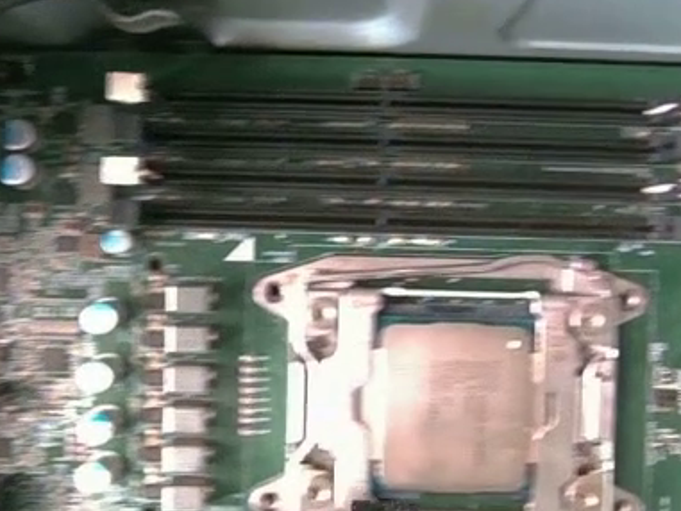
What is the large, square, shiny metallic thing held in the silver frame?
A computer processor (CPU)
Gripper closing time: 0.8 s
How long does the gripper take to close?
0.8 s
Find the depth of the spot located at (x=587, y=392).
18.3 centimeters
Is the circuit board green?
Yes, it's green
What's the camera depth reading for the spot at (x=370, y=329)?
18.2 centimeters
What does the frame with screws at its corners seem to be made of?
It seems to be made of silvery metal.
